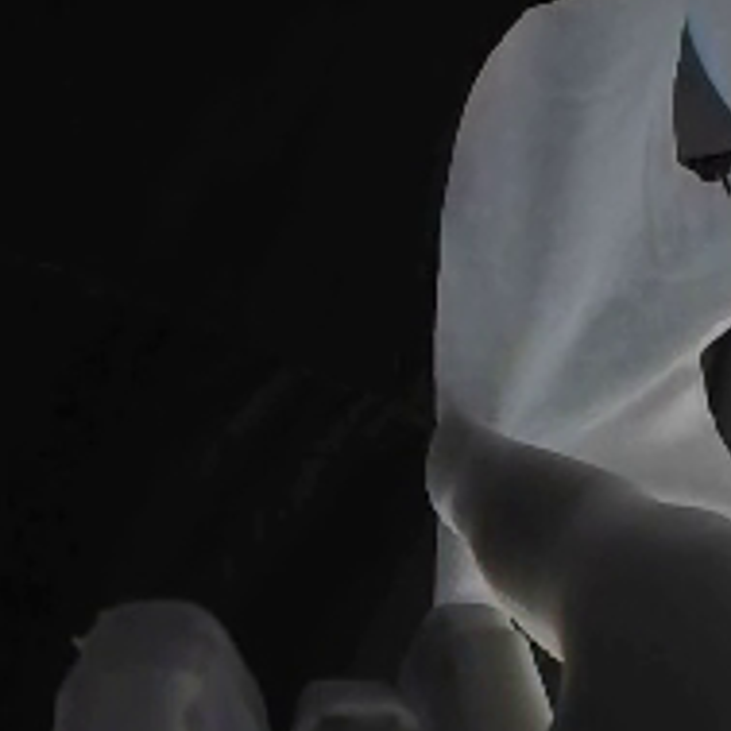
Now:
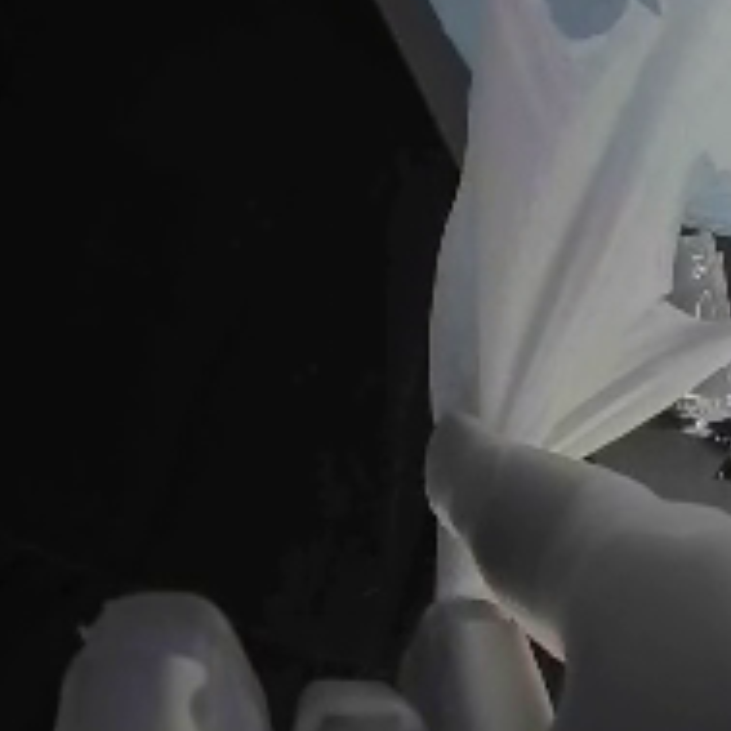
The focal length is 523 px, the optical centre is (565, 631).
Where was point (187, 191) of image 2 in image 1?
[417, 99]
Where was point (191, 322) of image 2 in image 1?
[425, 198]
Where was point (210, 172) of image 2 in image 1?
[432, 84]
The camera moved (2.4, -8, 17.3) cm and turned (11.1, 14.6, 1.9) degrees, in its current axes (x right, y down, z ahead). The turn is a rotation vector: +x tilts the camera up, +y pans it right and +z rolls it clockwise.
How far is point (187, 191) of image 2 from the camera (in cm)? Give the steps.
In image 1: (417, 99)
Lens distortion: too large to triangulate
Depth by eye ≈ 33.4 cm
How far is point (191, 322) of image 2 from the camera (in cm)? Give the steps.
In image 1: (425, 198)
Lens distortion: too large to triangulate
Depth by eye ≈ 38.5 cm
